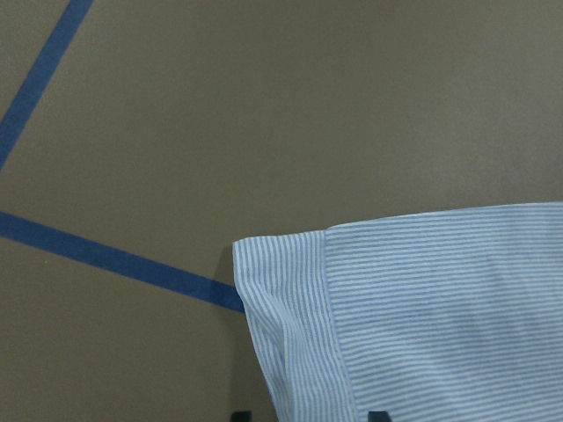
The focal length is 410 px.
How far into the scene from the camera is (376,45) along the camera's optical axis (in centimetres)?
23.4

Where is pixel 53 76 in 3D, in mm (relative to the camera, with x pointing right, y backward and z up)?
(-107, -191, 64)

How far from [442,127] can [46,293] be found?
0.213 meters

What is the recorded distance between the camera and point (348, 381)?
17.5 centimetres

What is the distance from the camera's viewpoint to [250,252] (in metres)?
0.180

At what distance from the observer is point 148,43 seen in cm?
20.5

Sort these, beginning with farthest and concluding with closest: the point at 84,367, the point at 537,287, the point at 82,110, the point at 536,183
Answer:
1. the point at 536,183
2. the point at 537,287
3. the point at 82,110
4. the point at 84,367

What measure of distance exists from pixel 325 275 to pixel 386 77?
0.390 ft

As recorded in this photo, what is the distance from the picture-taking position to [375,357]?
0.601 feet

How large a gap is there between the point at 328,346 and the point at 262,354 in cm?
2.9

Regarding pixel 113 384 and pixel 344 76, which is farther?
pixel 344 76

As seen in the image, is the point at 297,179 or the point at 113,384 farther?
the point at 297,179

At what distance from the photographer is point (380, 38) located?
23.6 cm

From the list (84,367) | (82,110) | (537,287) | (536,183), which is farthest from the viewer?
(536,183)

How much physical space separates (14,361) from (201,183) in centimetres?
10.4

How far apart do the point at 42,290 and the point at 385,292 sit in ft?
0.490

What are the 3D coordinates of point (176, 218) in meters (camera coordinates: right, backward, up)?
(-0.048, -0.186, -0.002)

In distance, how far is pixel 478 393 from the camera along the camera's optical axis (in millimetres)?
189

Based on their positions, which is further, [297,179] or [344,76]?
[344,76]

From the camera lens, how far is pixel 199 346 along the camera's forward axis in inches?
6.83

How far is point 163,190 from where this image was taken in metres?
0.188

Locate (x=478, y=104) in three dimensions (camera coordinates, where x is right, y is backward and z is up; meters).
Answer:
(0.115, -0.239, 0.064)

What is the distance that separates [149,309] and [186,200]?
51 millimetres
